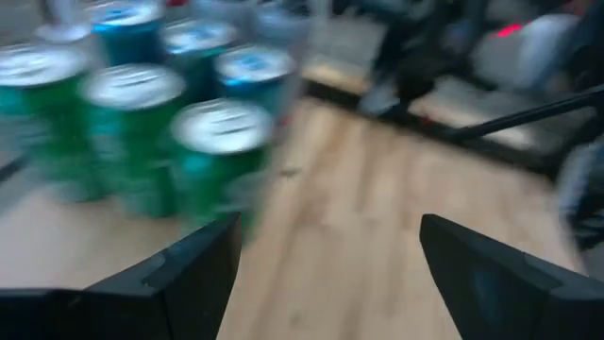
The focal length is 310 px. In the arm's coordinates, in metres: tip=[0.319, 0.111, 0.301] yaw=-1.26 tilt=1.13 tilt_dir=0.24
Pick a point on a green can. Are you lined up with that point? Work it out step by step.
Green can: pixel (221, 127)
Going straight down, the gripper lands: below the picture
Offset right in the picture ~ -0.059 m
Offset up in the picture ~ 0.092 m
Picture right, in the arm's axes = (cos(yaw), sin(yaw)) = (cos(-1.26), sin(-1.26)) = (0.306, -0.952)
Picture up, in the arm's axes = (-sin(yaw), cos(yaw)) = (0.952, 0.306)
Move = offset right * picture right + offset up * picture up = -0.059 * (0.306, -0.952) + 0.092 * (0.952, 0.306) = (0.070, 0.084) m
Goal = tip + move = (0.319, 0.111) + (0.070, 0.084) = (0.389, 0.195) m
Distance to move = sqrt(0.070**2 + 0.084**2) = 0.109 m
Lined up (within 0.02 m)? 0.109 >= 0.02, so no
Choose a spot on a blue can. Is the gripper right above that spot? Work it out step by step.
Blue can: pixel (126, 20)
Going straight down, the gripper lands: below the picture
Offset right in the picture ~ -0.153 m
Offset up in the picture ~ 0.195 m
Picture right, in the arm's axes = (cos(yaw), sin(yaw)) = (cos(-1.26), sin(-1.26)) = (0.306, -0.952)
Picture up, in the arm's axes = (-sin(yaw), cos(yaw)) = (0.952, 0.306)
Move = offset right * picture right + offset up * picture up = -0.153 * (0.306, -0.952) + 0.195 * (0.952, 0.306) = (0.139, 0.205) m
Goal = tip + move = (0.319, 0.111) + (0.139, 0.205) = (0.458, 0.316) m
Distance to move = sqrt(0.139**2 + 0.205**2) = 0.248 m
Lined up (within 0.02 m)? 0.248 >= 0.02, so no
